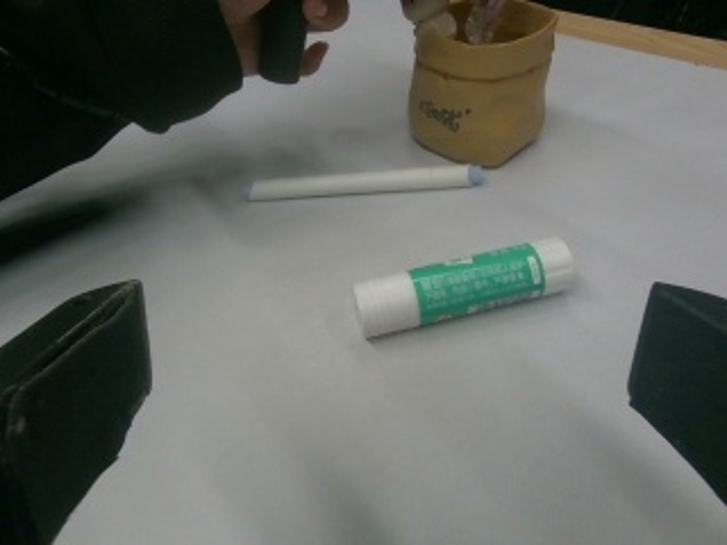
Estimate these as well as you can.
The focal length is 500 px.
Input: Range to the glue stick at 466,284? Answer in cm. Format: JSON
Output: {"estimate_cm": 21.1}
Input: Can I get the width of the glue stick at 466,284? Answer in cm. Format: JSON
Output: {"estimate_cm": 2.4}
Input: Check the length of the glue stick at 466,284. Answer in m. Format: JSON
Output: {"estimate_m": 0.095}
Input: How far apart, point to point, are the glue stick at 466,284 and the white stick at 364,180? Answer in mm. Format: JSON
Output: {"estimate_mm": 113}
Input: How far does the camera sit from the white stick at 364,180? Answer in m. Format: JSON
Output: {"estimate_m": 0.298}
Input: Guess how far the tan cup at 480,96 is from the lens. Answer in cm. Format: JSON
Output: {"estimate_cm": 27.3}
